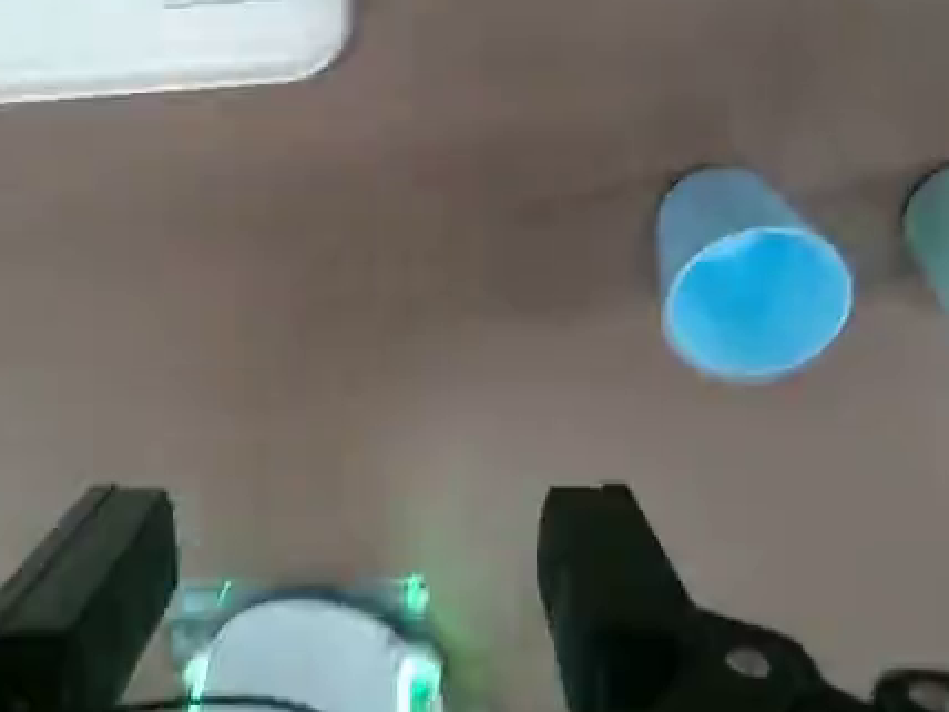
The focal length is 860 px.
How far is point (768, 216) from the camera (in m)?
0.363
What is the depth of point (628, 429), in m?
0.502
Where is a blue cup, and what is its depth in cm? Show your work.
Position in the image: (754, 287)
Endpoints: (660, 211), (816, 355)
Size in pixels = √((816 − 660)² + (355 − 211)²) = 212 px
Real size ≈ 9.4 cm
Distance from the camera = focal length × real size ÷ size in pixels = 860 × 9.4 ÷ 212 = 38.1 cm
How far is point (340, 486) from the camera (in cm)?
53.8
